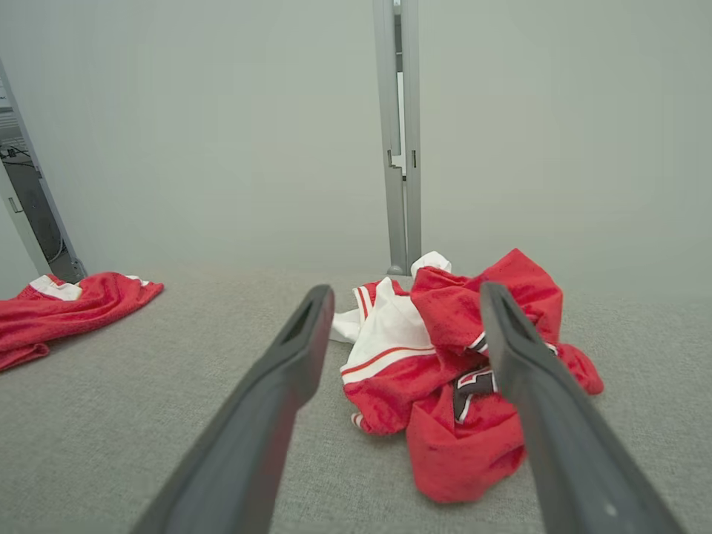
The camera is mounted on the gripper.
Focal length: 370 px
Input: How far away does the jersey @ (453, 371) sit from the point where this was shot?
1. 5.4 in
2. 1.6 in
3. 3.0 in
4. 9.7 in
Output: 4
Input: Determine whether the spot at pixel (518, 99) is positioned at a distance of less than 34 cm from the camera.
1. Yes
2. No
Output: 2
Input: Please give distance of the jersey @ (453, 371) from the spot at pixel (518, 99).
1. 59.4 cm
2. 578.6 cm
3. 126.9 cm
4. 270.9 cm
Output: 1
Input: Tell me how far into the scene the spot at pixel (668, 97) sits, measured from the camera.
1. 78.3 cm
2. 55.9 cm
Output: 2
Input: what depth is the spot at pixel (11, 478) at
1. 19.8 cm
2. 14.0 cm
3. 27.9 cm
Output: 3
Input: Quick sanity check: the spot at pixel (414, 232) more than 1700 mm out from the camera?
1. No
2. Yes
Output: 1
